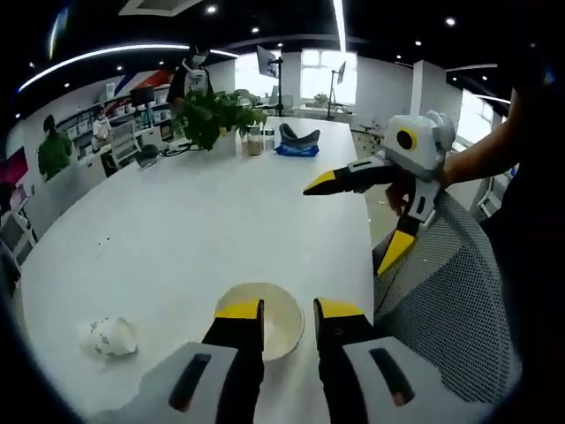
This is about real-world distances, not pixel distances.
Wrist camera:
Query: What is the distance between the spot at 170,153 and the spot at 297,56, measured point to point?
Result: 5517 mm.
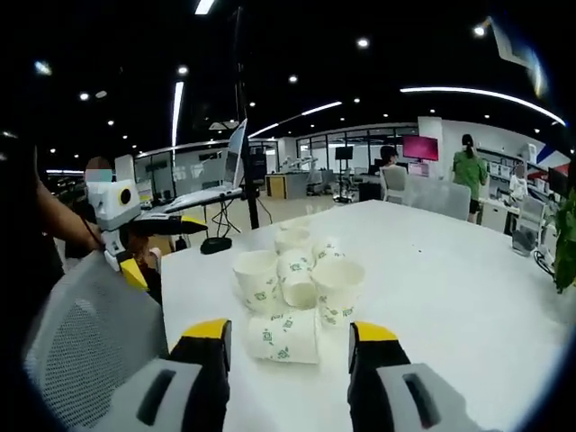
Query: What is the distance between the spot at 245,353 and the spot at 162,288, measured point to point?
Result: 264 mm.
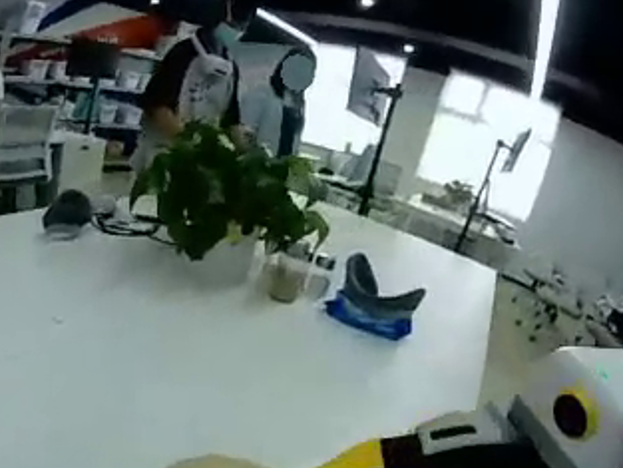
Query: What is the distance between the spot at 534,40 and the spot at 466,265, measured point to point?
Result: 3772 mm.
